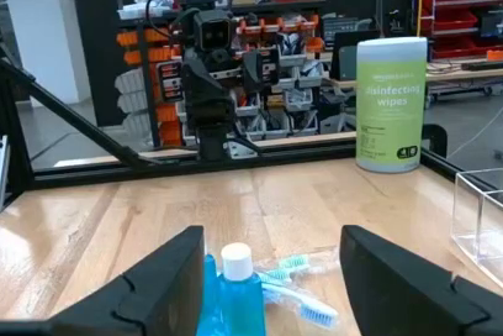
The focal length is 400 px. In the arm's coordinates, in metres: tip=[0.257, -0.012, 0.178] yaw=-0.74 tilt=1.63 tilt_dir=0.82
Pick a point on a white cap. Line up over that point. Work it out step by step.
White cap: at (236, 252)
Where the gripper would land: below the picture
Offset right in the picture ≈ -0.016 m
Offset up in the picture ≈ 0.171 m
Picture right, in the arm's axes = (cos(yaw), sin(yaw)) = (cos(-0.74), sin(-0.74)) = (0.738, -0.674)
Picture up, in the arm's axes = (-sin(yaw), cos(yaw)) = (0.674, 0.738)
Move = offset right * picture right + offset up * picture up = -0.016 * (0.738, -0.674) + 0.171 * (0.674, 0.738) = (0.103, 0.137) m
New position = tip + move = (0.257, -0.012) + (0.103, 0.137) = (0.360, 0.125) m
Length of the move = sqrt(0.103^2 + 0.137^2) = 0.171 m
Lined up before moving (within 0.02 m)? 0.171 >= 0.02, so no
